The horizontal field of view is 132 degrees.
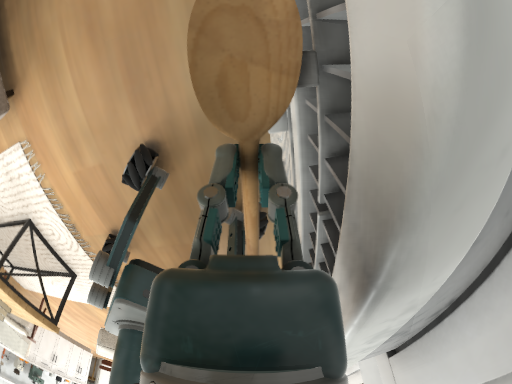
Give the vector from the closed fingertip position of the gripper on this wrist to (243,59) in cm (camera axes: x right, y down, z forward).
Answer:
(-0.2, -4.3, -3.5)

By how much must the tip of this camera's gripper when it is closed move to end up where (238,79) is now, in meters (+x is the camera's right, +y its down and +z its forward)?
(-0.004, -0.036, -0.029)

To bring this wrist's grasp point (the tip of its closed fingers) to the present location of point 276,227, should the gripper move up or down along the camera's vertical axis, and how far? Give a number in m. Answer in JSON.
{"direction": "down", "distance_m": 0.028}

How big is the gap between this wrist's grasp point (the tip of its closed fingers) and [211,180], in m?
0.025

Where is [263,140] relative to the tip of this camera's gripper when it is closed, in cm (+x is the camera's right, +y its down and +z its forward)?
(2.7, -14.8, 56.8)

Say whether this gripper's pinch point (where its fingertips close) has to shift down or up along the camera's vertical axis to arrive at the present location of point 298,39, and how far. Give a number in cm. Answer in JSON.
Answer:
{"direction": "up", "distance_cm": 5.1}

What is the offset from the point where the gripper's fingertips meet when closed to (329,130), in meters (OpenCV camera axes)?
(0.047, -0.022, 0.003)

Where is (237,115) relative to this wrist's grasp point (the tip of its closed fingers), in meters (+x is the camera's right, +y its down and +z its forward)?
(-0.005, -0.023, -0.017)

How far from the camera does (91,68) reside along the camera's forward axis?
0.485 metres

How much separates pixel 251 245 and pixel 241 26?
6.42 inches

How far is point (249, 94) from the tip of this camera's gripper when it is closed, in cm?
3.9

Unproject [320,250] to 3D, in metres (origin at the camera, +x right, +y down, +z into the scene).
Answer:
(0.057, 0.052, 0.186)

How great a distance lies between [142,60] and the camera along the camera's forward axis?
0.505m

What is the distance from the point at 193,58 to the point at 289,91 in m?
0.046

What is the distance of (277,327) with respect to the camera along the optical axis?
0.048m

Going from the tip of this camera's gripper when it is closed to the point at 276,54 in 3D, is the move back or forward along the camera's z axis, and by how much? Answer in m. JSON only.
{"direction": "back", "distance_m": 0.035}

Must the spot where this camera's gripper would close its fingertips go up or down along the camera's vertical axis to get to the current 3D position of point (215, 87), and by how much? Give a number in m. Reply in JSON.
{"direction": "up", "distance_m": 0.032}

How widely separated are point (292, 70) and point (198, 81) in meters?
0.042

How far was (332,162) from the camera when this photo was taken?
128mm

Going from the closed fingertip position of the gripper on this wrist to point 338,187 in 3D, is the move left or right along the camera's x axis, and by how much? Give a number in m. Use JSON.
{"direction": "right", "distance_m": 0.061}
